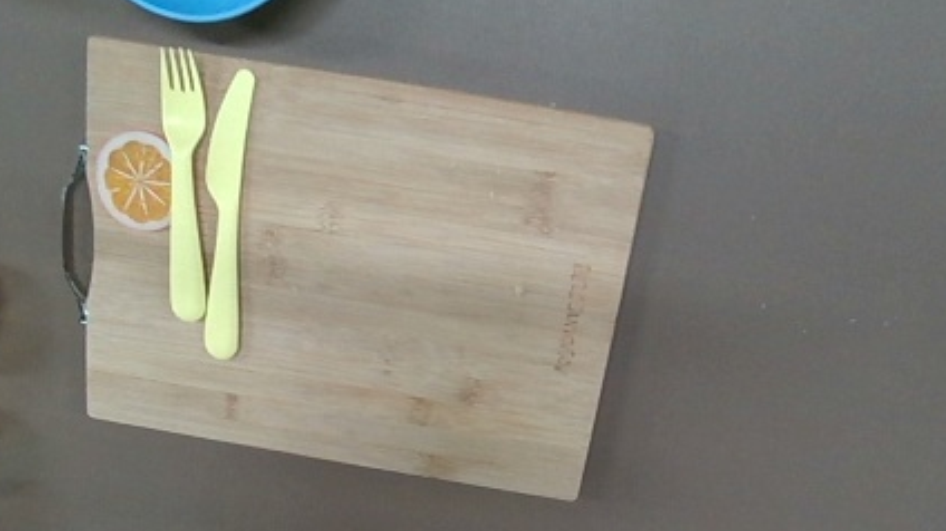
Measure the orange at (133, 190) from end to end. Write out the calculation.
True size ~ 5.6 cm
Edges: (133, 132), (133, 228)
Size in pixels = 228 - 132 = 96 px
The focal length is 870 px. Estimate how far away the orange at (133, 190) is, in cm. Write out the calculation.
Depth = focal length * true size / size in pixels = 870 * 5.6 / 96 = 50.8 cm
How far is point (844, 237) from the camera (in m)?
0.509
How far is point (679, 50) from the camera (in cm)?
48.3
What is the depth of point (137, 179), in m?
0.513
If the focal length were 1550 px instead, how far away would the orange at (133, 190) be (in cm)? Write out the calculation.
Depth = focal length * true size / size in pixels = 1550 * 5.6 / 96 = 90.4 cm
